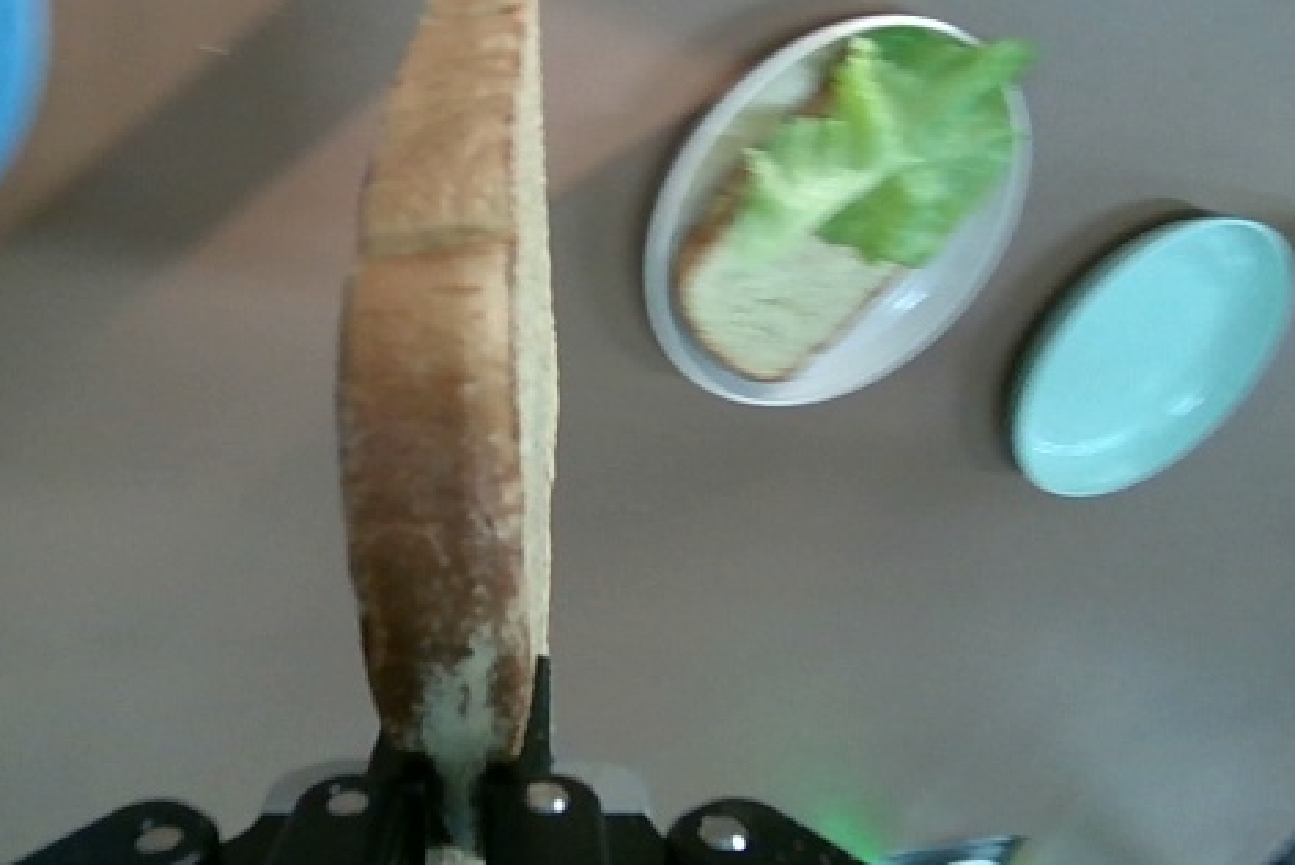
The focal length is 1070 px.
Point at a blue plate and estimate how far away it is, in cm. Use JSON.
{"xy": [1148, 355], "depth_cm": 67.9}
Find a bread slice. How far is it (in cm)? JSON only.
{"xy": [448, 328], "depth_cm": 10.7}
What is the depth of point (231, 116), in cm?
39.7
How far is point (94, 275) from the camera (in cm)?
40.9
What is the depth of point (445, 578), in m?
0.109
